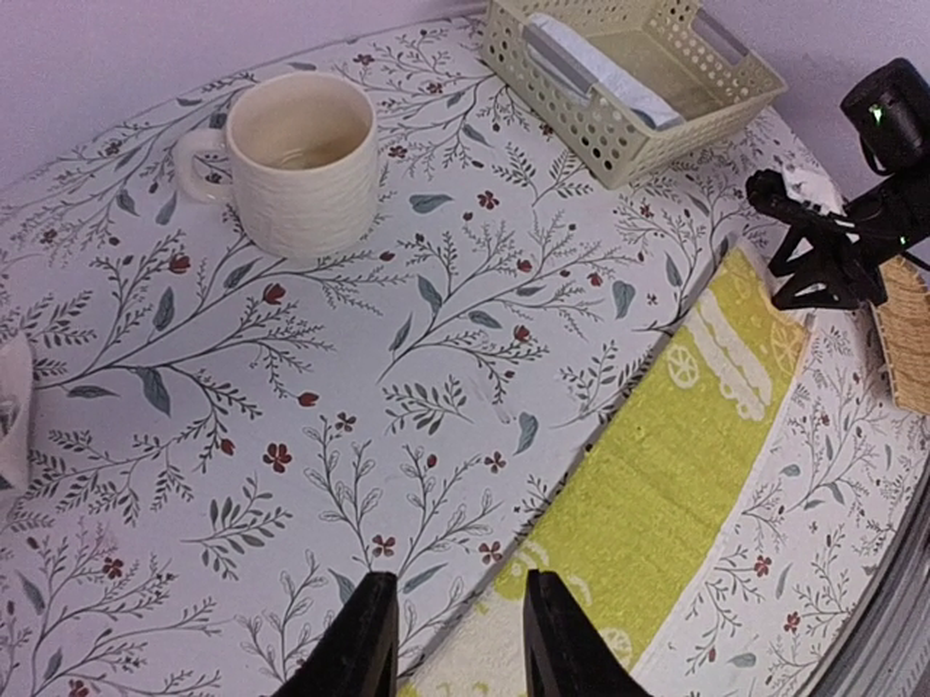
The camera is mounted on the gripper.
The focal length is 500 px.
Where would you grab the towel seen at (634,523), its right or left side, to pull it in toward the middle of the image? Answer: left
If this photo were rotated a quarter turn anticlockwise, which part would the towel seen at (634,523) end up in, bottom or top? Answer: top
